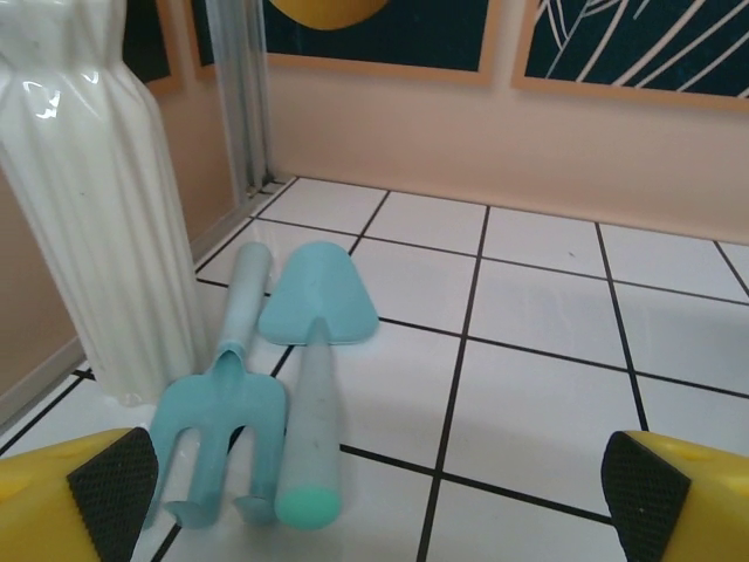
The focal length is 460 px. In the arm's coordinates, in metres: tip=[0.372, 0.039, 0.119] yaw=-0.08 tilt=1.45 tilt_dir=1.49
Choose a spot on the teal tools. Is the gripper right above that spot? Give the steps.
Teal tools: at (310, 386)
Going straight down, the gripper lands: below the image
Gap right in the image ≈ -0.028 m
Gap up in the image ≈ 0.102 m
Image right, in the arm's axes = (cos(yaw), sin(yaw)) = (cos(-0.08), sin(-0.08)) = (0.997, -0.080)
Image up, in the arm's axes = (-sin(yaw), cos(yaw)) = (0.080, 0.997)
Move = gap right × image right + gap up × image up = -0.028 × (0.997, -0.080) + 0.102 × (0.080, 0.997) = (-0.020, 0.104) m
Target = tip + move = (0.372, 0.039) + (-0.020, 0.104) = (0.352, 0.143) m
Distance to move = √((-0.020)² + 0.104²) = 0.106 m
Lined up (within 0.02 m)? 0.106 ≥ 0.02, so no
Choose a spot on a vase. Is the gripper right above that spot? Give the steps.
Vase: at (88, 199)
Going straight down, the gripper lands: below the image
Gap right in the image ≈ -0.109 m
Gap up in the image ≈ 0.102 m
Image right, in the arm's axes = (cos(yaw), sin(yaw)) = (cos(-0.08), sin(-0.08)) = (0.997, -0.080)
Image up, in the arm's axes = (-sin(yaw), cos(yaw)) = (0.080, 0.997)
Move = gap right × image right + gap up × image up = -0.109 × (0.997, -0.080) + 0.102 × (0.080, 0.997) = (-0.101, 0.110) m
Target = tip + move = (0.372, 0.039) + (-0.101, 0.110) = (0.271, 0.149) m
Distance to move = √((-0.101)² + 0.110²) = 0.149 m
Lined up (within 0.02 m)? 0.149 ≥ 0.02, so no
